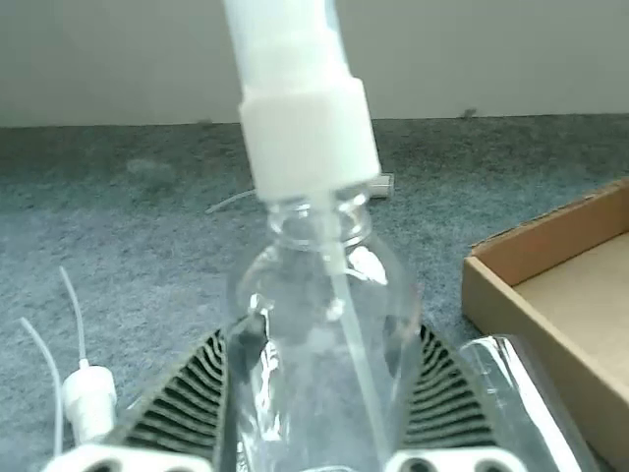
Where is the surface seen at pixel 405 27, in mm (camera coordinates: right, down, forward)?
(68, -180, 383)

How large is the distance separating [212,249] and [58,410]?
0.14m

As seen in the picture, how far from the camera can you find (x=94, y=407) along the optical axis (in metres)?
0.21

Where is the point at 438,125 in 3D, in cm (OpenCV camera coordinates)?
(10.4, -10.3, 41.1)

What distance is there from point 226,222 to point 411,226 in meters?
0.14

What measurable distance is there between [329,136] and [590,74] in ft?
1.28

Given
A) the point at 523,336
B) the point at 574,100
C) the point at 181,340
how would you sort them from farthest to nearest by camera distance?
the point at 574,100 → the point at 181,340 → the point at 523,336

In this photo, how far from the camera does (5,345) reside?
268 mm

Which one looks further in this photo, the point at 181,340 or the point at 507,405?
the point at 181,340

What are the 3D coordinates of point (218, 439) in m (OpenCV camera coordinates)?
(-0.019, 0.036, 0.079)

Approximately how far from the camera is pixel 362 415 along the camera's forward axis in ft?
0.30

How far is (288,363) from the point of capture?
0.291 feet

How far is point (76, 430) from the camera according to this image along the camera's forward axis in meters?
0.20

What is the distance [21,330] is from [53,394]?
65 mm

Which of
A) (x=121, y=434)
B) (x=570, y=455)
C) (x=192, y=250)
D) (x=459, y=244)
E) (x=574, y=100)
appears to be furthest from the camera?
(x=574, y=100)

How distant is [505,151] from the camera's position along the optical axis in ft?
1.19

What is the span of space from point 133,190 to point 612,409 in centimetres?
37.4

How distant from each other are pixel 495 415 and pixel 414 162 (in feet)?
0.99

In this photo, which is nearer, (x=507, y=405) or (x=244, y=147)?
(x=507, y=405)

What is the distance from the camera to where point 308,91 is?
2.98 inches

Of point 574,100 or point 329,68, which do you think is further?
point 574,100

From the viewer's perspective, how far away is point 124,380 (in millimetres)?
238

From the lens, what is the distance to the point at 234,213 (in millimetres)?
345
